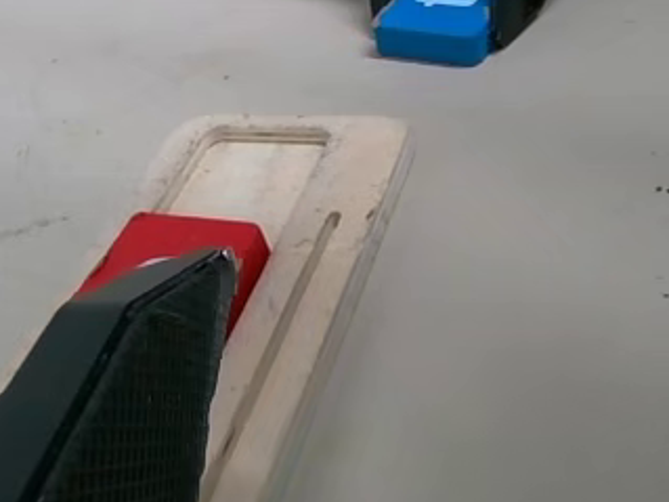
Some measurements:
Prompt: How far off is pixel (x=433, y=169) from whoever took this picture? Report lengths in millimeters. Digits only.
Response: 180

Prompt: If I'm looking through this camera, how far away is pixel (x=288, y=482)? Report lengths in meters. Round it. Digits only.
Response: 0.13

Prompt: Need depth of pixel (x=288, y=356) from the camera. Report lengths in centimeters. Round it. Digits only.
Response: 15

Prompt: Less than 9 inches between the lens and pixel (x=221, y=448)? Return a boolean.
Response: true

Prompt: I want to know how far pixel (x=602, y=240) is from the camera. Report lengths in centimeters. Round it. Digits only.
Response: 15

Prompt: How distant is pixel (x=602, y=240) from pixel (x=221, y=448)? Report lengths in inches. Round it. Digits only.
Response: 3

